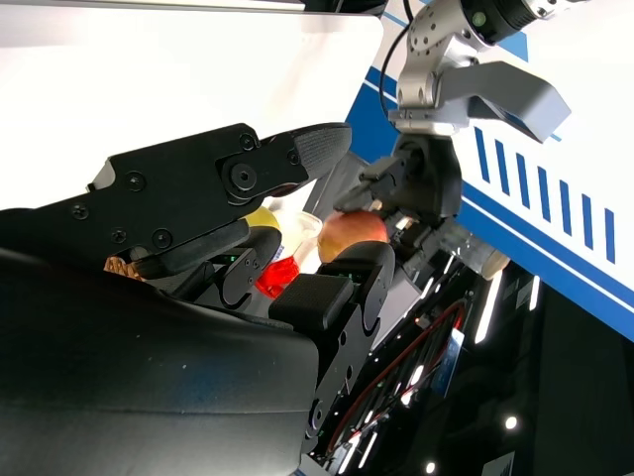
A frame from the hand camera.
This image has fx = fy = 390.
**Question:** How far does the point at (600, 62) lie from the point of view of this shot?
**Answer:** 803 millimetres

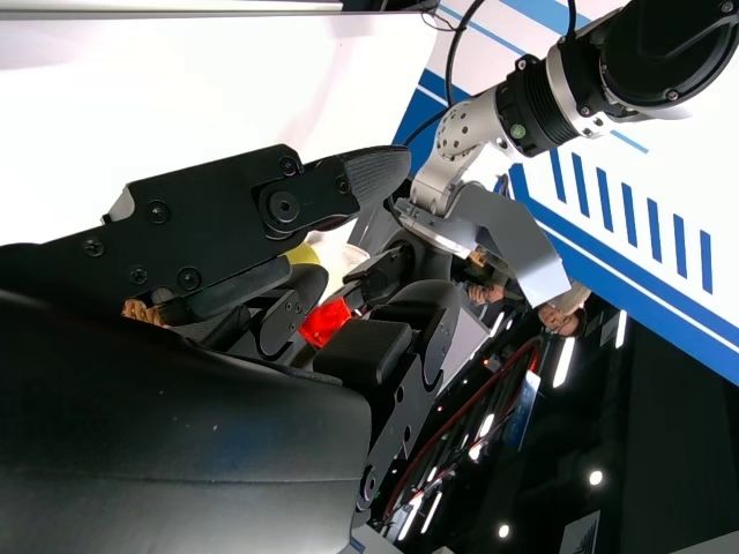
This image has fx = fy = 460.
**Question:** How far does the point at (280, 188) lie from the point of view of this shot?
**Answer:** 87 millimetres

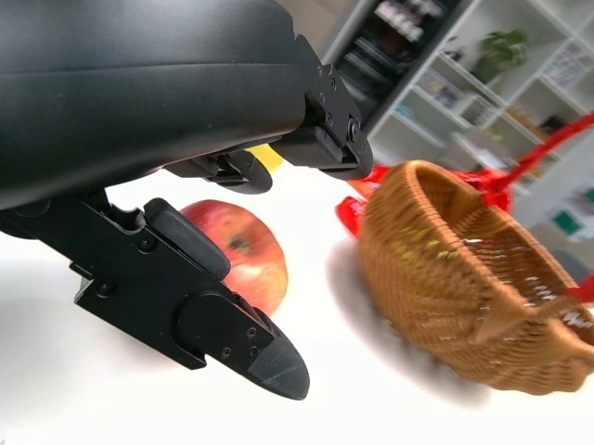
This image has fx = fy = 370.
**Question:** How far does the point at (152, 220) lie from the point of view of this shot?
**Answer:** 89 millimetres

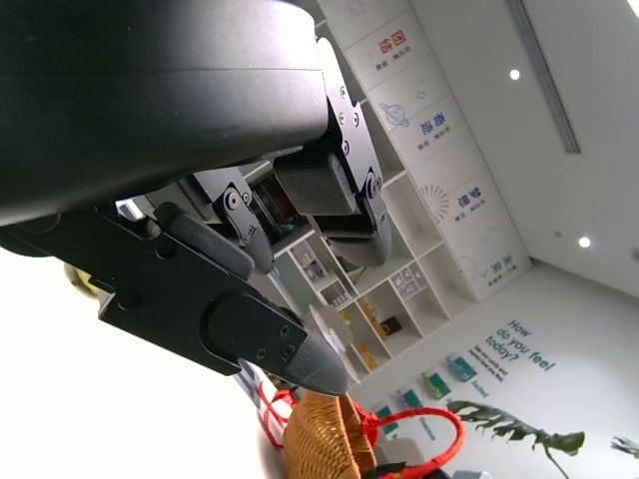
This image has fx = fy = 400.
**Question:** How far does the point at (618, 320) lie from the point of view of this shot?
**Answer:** 2987 millimetres

